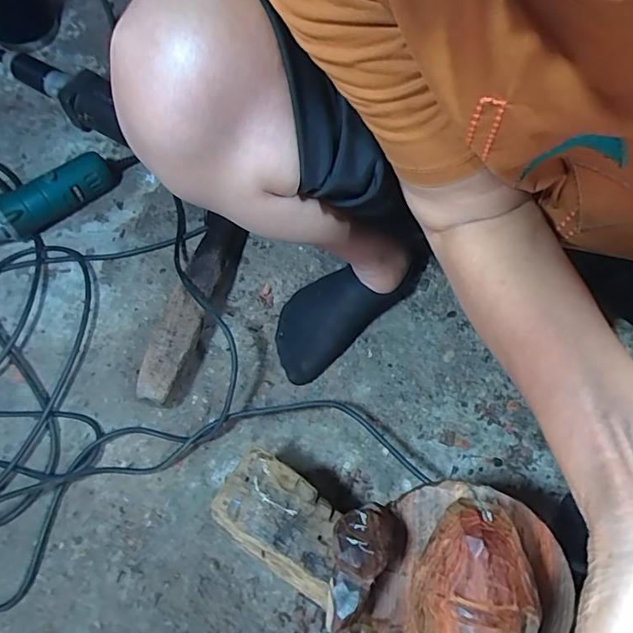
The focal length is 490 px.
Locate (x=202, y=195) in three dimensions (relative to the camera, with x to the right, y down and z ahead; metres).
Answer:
(-0.067, -0.071, 0.281)

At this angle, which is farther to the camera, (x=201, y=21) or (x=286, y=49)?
(x=286, y=49)

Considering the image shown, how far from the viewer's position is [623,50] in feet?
0.655

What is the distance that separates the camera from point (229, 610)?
1.613 ft

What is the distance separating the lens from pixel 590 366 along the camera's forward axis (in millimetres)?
252

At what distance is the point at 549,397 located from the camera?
0.823 feet

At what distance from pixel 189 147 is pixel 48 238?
1.559 ft

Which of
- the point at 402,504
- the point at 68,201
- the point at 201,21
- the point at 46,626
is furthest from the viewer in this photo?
the point at 68,201

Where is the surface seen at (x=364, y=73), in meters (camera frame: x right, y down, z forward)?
(0.022, -0.112, 0.223)

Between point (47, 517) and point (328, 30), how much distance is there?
542 millimetres

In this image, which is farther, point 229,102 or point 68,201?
point 68,201

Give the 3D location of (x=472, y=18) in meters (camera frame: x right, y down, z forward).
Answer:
(0.060, -0.116, 0.189)

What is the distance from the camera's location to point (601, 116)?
0.213m

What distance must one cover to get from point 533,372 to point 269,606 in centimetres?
38.7

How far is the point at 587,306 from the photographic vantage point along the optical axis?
27.5 cm

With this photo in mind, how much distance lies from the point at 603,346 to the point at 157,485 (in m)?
0.459

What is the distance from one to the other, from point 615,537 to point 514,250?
161 millimetres

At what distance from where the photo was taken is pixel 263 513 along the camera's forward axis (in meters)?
0.423

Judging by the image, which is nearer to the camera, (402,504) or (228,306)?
(402,504)

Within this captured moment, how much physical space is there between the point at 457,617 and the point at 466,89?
28.8 centimetres

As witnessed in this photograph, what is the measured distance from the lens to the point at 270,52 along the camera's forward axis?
22.9cm

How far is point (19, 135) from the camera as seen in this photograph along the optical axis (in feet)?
2.239

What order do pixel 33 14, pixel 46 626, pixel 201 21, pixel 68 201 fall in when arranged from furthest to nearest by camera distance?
pixel 33 14
pixel 68 201
pixel 46 626
pixel 201 21
